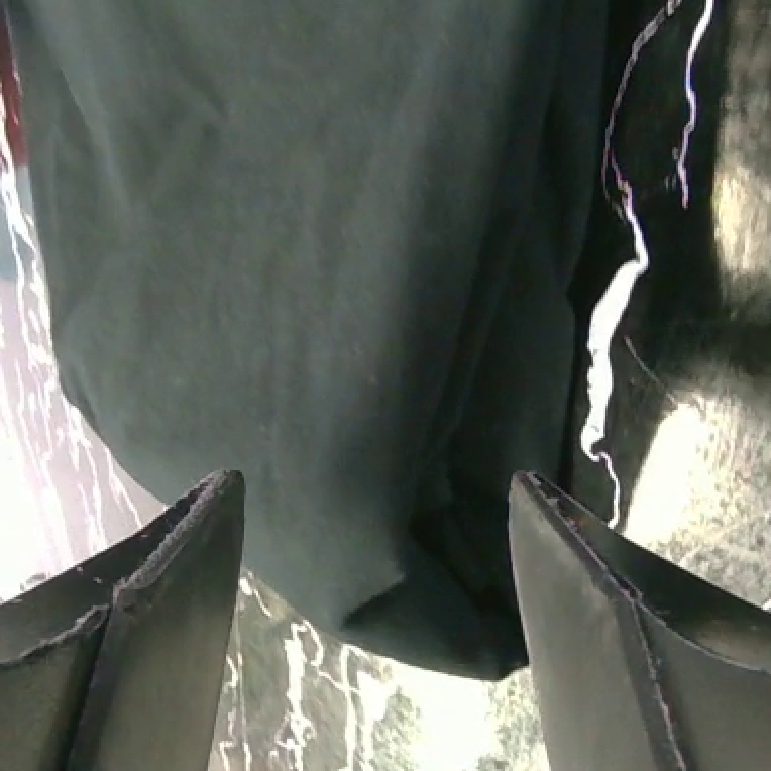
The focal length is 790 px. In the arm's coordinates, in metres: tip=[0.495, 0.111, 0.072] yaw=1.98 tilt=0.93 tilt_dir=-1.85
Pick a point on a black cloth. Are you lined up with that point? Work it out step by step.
Black cloth: pixel (309, 105)
Going straight down, the gripper lands at: (547, 407)
Error right in the picture ≈ -0.052 m
Error up in the picture ≈ 0.067 m
Picture right, in the arm's axes = (cos(yaw), sin(yaw)) = (cos(1.98), sin(1.98)) = (-0.398, 0.917)
Picture up, in the arm's axes = (-sin(yaw), cos(yaw)) = (-0.917, -0.398)
Move = error right × picture right + error up × picture up = -0.052 × (-0.398, 0.917) + 0.067 × (-0.917, -0.398) = (-0.041, -0.074) m
New position = tip + move = (0.495, 0.111) + (-0.041, -0.074) = (0.454, 0.037) m
Length of the move = √((-0.041)² + (-0.074)²) = 0.085 m
Lined up (within 0.02 m)? 0.085 ≥ 0.02, so no
